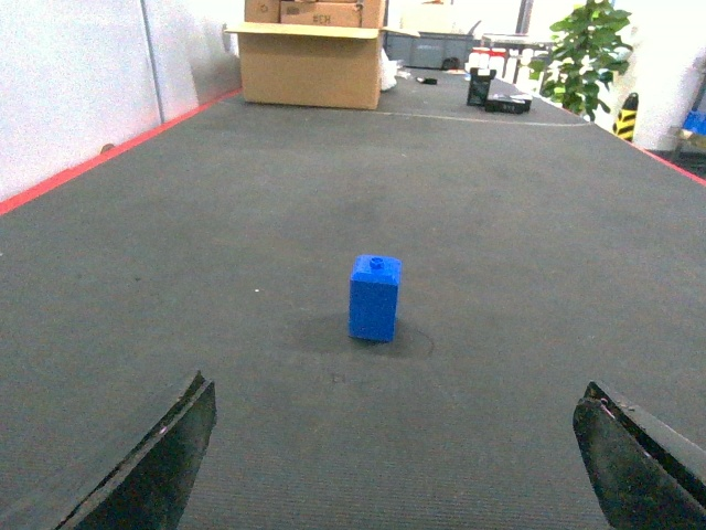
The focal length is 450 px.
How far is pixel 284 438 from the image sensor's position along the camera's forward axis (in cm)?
33.8

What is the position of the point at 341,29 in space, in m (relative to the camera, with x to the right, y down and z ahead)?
(-0.063, -0.754, 1.348)

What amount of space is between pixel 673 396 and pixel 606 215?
0.46 m

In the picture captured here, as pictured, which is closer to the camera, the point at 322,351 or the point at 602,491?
the point at 602,491

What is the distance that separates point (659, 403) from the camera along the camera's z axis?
0.38 metres

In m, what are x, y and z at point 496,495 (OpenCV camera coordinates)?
(0.093, 0.151, 0.306)

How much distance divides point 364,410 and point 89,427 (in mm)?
212

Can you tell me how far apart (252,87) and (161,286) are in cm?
117.7

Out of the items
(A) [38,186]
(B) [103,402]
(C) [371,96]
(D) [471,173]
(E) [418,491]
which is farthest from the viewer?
(C) [371,96]

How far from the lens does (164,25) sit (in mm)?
1197

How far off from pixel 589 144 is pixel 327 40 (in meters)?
0.84

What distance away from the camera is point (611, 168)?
1.02 metres

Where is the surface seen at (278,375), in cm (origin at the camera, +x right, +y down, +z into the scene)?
(-7.4, 8.8, 39.4)

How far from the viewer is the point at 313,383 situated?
0.39m

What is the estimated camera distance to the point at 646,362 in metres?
0.43

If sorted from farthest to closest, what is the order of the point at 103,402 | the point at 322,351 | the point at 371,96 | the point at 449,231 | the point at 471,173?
1. the point at 371,96
2. the point at 471,173
3. the point at 449,231
4. the point at 322,351
5. the point at 103,402

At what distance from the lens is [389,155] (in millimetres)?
1032

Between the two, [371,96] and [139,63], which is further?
[371,96]

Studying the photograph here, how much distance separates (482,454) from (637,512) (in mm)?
269

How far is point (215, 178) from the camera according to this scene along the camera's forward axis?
84.3 centimetres

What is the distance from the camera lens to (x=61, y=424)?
1.119ft

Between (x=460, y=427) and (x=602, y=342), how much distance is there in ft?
0.66

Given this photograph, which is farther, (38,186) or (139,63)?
(139,63)
